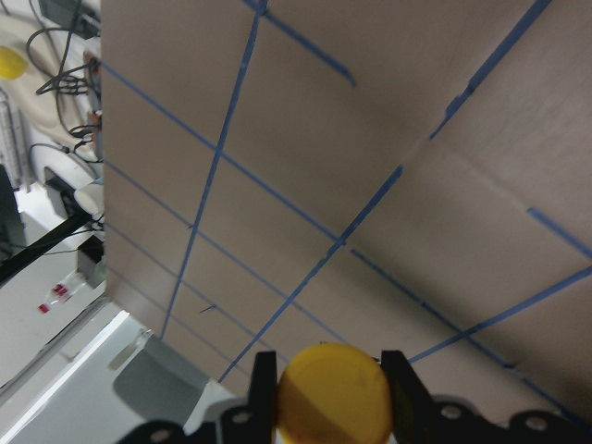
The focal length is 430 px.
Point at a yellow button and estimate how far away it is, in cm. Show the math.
Pixel: (13, 65)
Opposite edges: (13, 51), (13, 79)
Span in the image = 79 - 51 = 28 px
Actual span ≈ 6.2 cm
Distance from the camera = focal length · actual span / span in the image = 430 · 6.2 / 28 = 95.2 cm
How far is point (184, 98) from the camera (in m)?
0.640
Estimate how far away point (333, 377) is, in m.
0.141
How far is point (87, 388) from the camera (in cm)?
219.2
